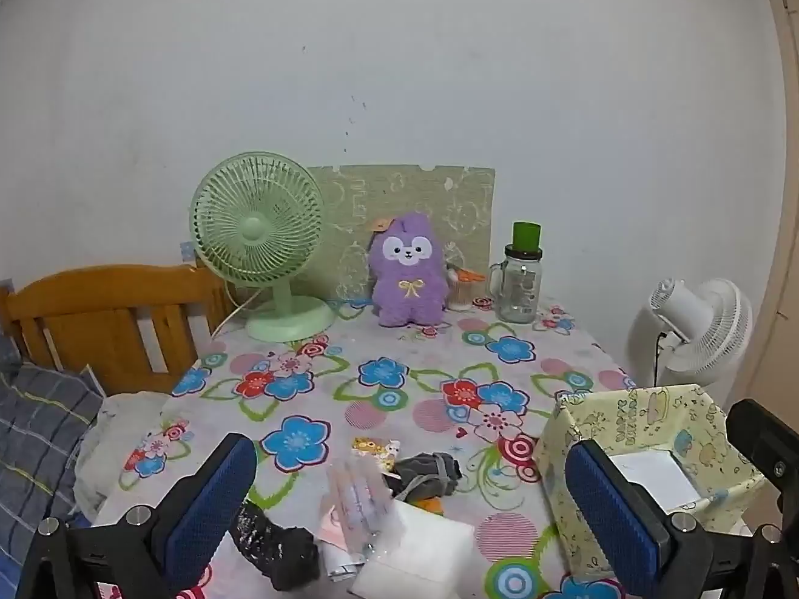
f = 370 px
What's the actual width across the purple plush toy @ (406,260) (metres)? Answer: roughly 0.132 m
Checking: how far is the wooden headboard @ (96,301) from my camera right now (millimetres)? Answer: It's 709 mm away.
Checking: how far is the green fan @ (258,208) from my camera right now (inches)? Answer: Around 19.5 in.
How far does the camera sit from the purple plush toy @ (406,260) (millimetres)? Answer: 678 mm from the camera.
